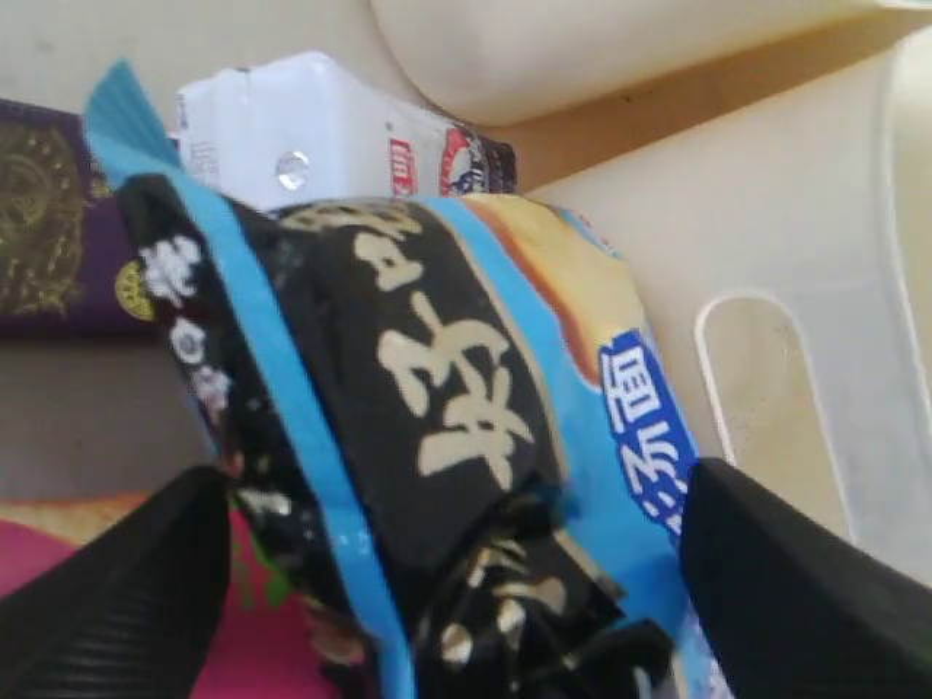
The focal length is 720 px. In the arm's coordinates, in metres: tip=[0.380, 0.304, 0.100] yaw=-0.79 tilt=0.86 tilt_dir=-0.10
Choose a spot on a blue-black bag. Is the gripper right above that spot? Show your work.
Blue-black bag: pixel (437, 408)
Spot straight below the gripper: (461, 511)
Offset right in the picture: about -0.024 m
Offset up in the picture: about 0.017 m
Picture right, in the arm's axes = (cos(yaw), sin(yaw)) = (cos(-0.79), sin(-0.79)) = (0.704, -0.710)
Picture up, in the arm's axes = (-sin(yaw), cos(yaw)) = (0.710, 0.704)
Move = offset right * picture right + offset up * picture up = -0.024 * (0.704, -0.710) + 0.017 * (0.710, 0.704) = (-0.005, 0.029) m
New position = tip + move = (0.380, 0.304) + (-0.005, 0.029) = (0.375, 0.333) m
Length of the move = sqrt((-0.005)^2 + 0.029^2) = 0.029 m
Lined up (within 0.02 m)? 0.029 >= 0.02, so no
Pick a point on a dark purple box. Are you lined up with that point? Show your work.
Dark purple box: pixel (44, 219)
Spot straight below the gripper: (461, 511)
Offset right in the picture: about -0.049 m
Offset up in the picture: about 0.056 m
Picture right, in the arm's axes = (cos(yaw), sin(yaw)) = (cos(-0.79), sin(-0.79)) = (0.704, -0.710)
Picture up, in the arm's axes = (-sin(yaw), cos(yaw)) = (0.710, 0.704)
Move = offset right * picture right + offset up * picture up = -0.049 * (0.704, -0.710) + 0.056 * (0.710, 0.704) = (0.005, 0.074) m
New position = tip + move = (0.380, 0.304) + (0.005, 0.074) = (0.385, 0.378) m
Length of the move = sqrt(0.005^2 + 0.074^2) = 0.074 m
Lined up (within 0.02 m)? 0.074 >= 0.02, so no
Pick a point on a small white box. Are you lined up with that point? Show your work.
Small white box: pixel (291, 131)
Spot straight below the gripper: (461, 511)
Offset right in the picture: about -0.015 m
Offset up in the picture: about 0.073 m
Picture right, in the arm's axes = (cos(yaw), sin(yaw)) = (cos(-0.79), sin(-0.79)) = (0.704, -0.710)
Picture up, in the arm's axes = (-sin(yaw), cos(yaw)) = (0.710, 0.704)
Move = offset right * picture right + offset up * picture up = -0.015 * (0.704, -0.710) + 0.073 * (0.710, 0.704) = (0.041, 0.062) m
New position = tip + move = (0.380, 0.304) + (0.041, 0.062) = (0.421, 0.366) m
Length of the move = sqrt(0.041^2 + 0.062^2) = 0.074 m
Lined up (within 0.02 m)? 0.074 >= 0.02, so no
